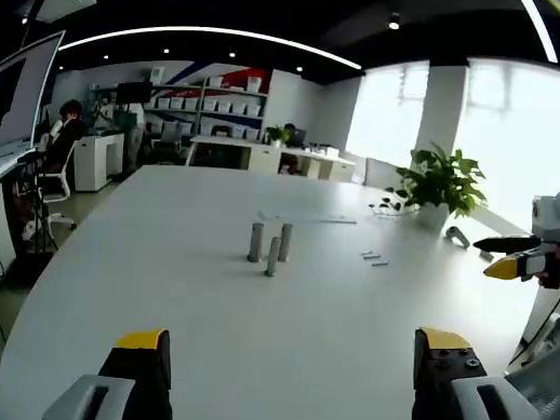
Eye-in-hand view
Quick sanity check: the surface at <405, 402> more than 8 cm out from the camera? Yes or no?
yes
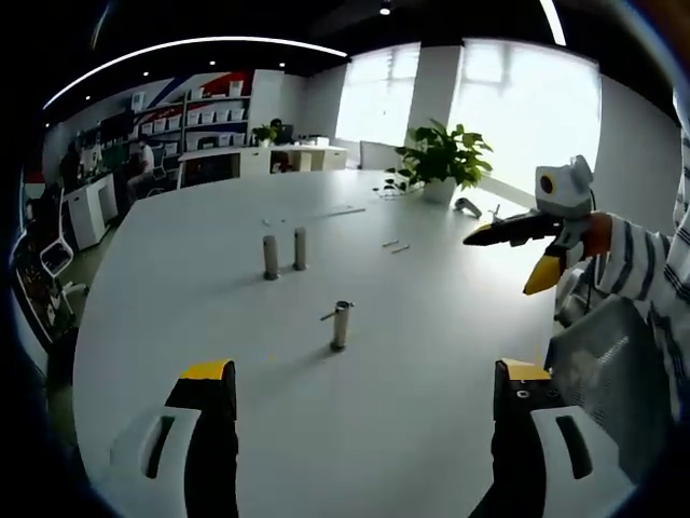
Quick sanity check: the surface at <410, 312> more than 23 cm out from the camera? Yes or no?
yes
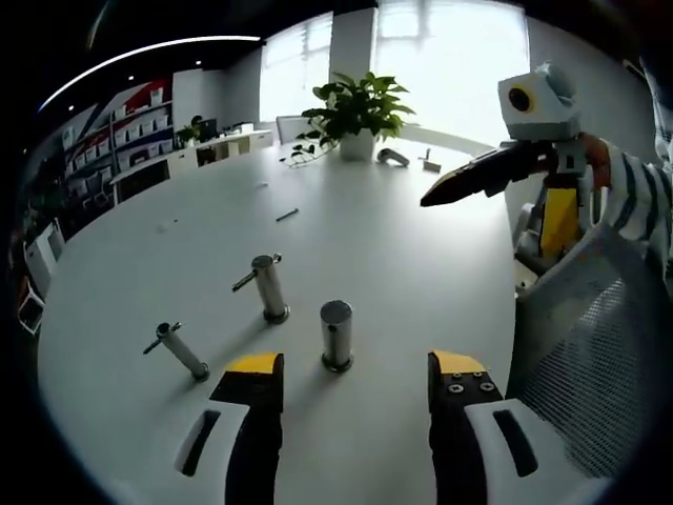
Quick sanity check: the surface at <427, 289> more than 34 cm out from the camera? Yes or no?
no
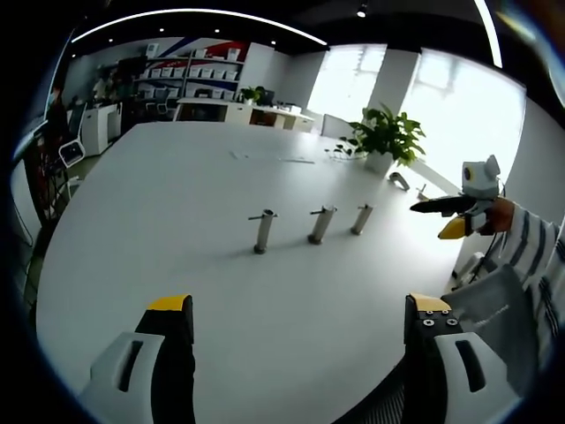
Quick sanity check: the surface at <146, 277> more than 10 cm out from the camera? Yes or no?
yes
